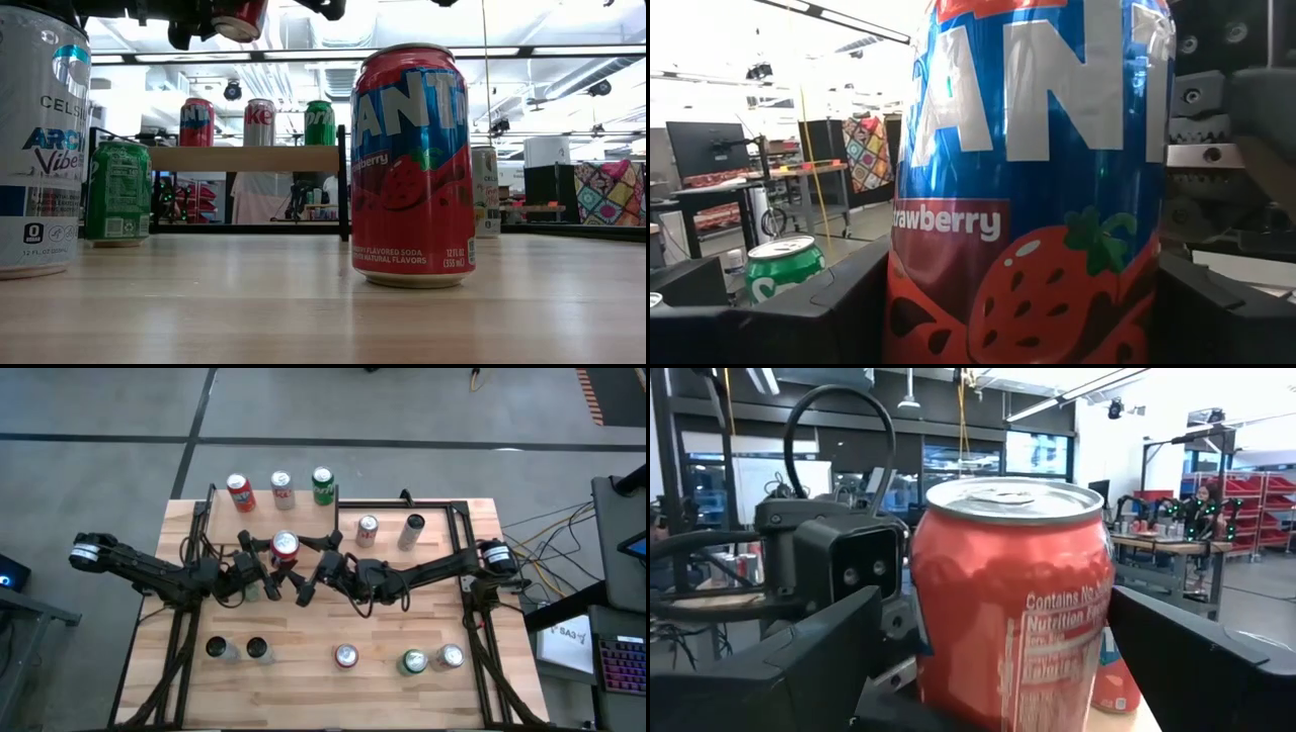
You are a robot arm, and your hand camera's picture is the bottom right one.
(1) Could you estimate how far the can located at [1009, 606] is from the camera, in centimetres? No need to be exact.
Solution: The depth is 8 centimeters.
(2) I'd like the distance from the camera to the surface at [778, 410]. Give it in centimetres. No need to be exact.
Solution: Around 414 centimeters.
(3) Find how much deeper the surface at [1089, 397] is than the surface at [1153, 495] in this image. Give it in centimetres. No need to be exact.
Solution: 103 centimeters more distance.
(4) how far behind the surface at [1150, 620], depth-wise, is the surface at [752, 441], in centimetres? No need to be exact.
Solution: Roughly 398 centimeters.
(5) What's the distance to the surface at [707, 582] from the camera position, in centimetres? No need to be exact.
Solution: The depth is 142 centimeters.
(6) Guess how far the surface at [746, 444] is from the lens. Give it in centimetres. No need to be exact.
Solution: Its depth is about 405 centimeters.
